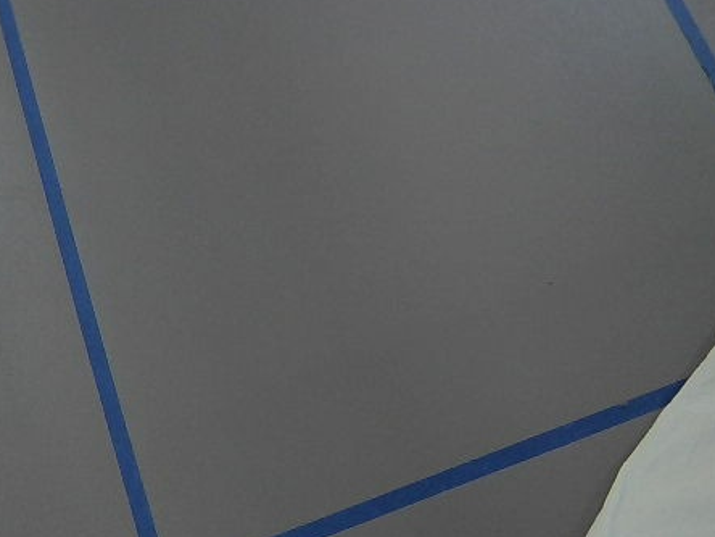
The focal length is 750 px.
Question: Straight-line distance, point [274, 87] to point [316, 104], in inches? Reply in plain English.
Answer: The distance from point [274, 87] to point [316, 104] is 1 inch.

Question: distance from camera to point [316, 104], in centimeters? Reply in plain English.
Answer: From the viewpoint of this photo, point [316, 104] is 46 centimeters away.

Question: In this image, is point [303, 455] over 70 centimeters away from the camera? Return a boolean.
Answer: False

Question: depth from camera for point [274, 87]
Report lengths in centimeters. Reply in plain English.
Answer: The depth of point [274, 87] is 47 centimeters.

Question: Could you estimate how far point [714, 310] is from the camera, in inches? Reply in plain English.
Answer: Point [714, 310] is at a depth of 17 inches.

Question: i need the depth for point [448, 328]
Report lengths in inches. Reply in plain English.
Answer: The z-distance from the camera to point [448, 328] is 17 inches.

